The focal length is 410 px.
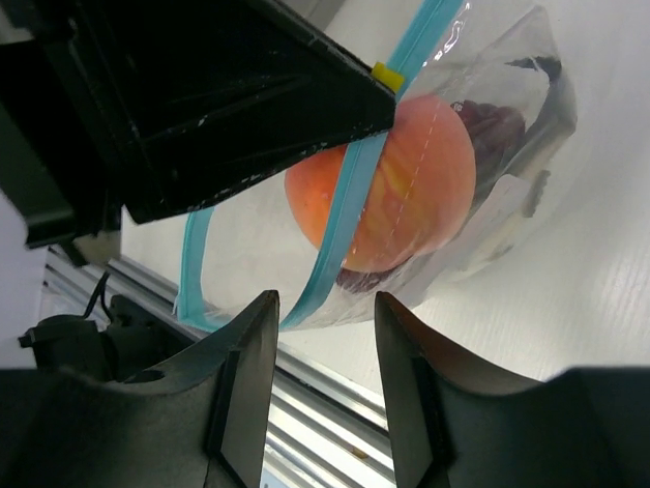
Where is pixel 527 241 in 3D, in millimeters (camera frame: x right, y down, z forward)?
(140, -1, 277)

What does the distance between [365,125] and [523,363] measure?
0.23 metres

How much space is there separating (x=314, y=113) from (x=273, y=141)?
1.5cm

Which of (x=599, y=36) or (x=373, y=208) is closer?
(x=373, y=208)

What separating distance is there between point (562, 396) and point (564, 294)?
0.876 feet

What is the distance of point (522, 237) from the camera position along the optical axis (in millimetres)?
279

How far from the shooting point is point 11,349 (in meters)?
0.35

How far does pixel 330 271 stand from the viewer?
0.451 ft

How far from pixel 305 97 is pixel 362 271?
7.2 centimetres

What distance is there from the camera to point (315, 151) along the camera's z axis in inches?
5.06

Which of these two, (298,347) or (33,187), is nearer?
(33,187)

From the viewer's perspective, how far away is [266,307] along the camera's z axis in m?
0.13

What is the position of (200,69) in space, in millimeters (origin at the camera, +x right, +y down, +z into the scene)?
(-31, -43, 101)

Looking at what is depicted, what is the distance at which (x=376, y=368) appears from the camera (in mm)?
340

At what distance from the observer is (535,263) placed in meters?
0.27

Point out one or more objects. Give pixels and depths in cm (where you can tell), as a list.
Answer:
- peach (419,182): 14.7 cm
- grapes (497,124)

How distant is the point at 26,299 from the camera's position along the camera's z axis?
0.66 m

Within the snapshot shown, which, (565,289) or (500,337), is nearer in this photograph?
(565,289)
